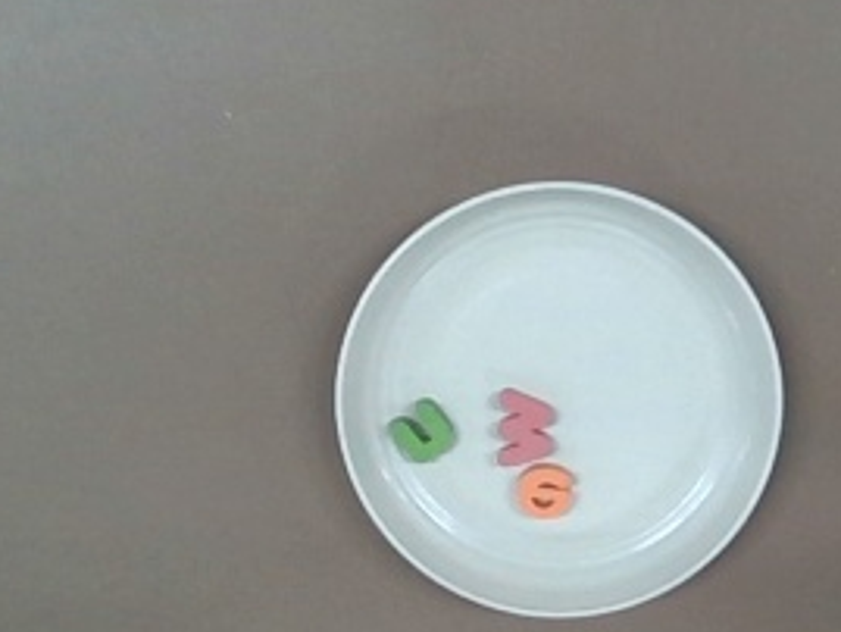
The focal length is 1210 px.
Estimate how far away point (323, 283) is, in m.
0.554
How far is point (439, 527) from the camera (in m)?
0.570
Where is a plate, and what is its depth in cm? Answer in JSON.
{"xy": [570, 301], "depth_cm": 54.9}
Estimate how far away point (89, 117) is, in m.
0.539
